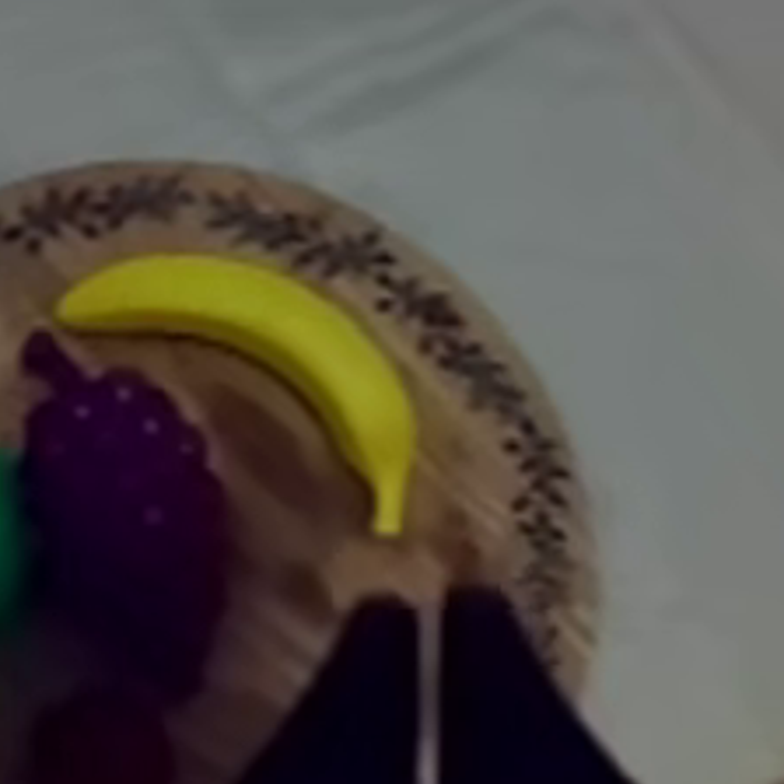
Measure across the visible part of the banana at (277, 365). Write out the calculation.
Real span: about 12.5 cm
Opposite edges: (122, 263), (411, 454)
Span in the image = sqrt((411 - 122)^2 + (454 - 263)^2) = 346 px
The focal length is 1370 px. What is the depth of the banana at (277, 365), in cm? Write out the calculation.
Depth = focal length * real span / span in the image = 1370 * 12.5 / 346 = 49.5 cm
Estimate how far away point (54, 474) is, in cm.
42.4
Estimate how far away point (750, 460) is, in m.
0.556
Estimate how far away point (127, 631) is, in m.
0.424
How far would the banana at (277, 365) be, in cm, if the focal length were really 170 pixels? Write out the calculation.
Depth = focal length * real span / span in the image = 170 * 12.5 / 346 = 6.1 cm
